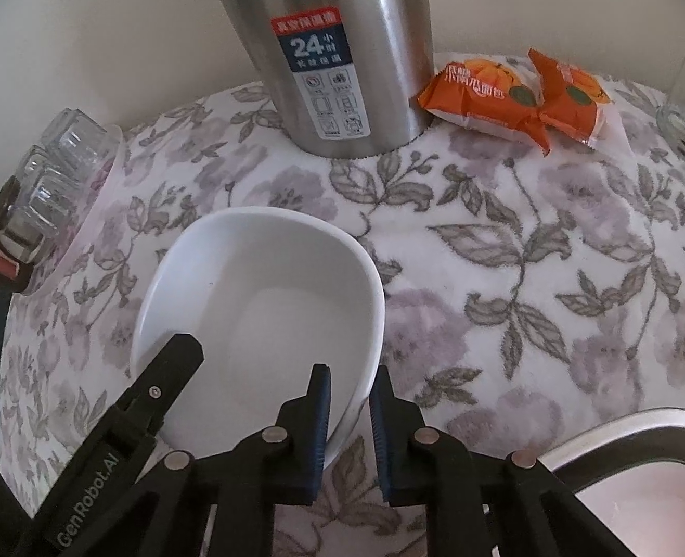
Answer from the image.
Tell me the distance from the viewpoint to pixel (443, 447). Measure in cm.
6.7 cm
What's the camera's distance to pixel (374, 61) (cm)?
15.0 cm
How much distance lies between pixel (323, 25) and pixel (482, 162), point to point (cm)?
13.7 cm
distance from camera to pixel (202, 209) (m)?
0.239 m
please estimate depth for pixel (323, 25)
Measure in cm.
12.5 cm
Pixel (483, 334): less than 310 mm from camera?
Yes
